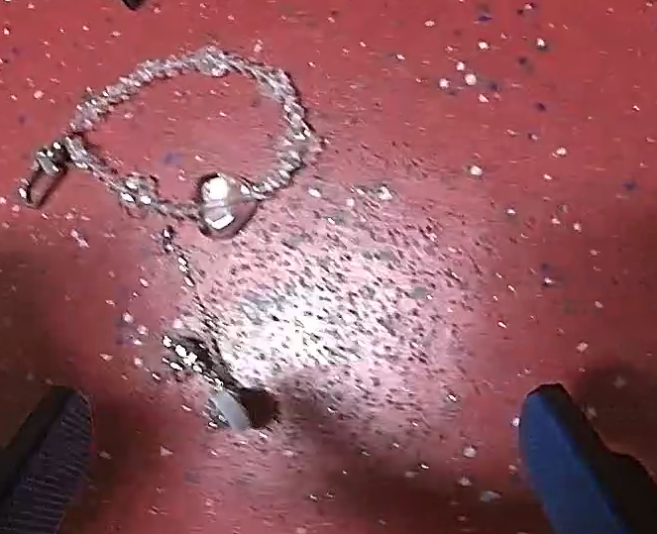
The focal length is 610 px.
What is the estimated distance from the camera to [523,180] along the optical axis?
151 mm

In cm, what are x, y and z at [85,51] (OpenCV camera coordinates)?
(-8.7, -7.7, 19.7)

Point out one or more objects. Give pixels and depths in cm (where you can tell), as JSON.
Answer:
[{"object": "heart-shaped pendant", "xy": [223, 205], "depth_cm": 17.5}, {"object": "small silver charm", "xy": [221, 383], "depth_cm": 17.0}, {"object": "silver bracelet", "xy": [186, 136]}]

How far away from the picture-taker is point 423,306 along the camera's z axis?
0.16m

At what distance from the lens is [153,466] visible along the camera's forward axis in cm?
17.5

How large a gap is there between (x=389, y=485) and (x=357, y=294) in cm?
5.2

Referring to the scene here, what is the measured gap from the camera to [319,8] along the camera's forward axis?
0.17 metres

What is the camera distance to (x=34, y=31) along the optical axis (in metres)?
0.21

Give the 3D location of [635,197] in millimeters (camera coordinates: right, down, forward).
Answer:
(79, -17, 142)

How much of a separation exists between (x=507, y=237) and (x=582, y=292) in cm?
2.4

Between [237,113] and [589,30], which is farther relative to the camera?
[237,113]

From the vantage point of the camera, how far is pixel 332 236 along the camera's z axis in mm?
165

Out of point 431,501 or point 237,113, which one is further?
point 237,113

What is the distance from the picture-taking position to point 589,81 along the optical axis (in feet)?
0.48

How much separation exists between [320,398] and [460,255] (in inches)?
2.09

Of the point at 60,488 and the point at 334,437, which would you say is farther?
the point at 334,437

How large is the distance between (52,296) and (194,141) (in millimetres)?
73

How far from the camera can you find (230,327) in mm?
171
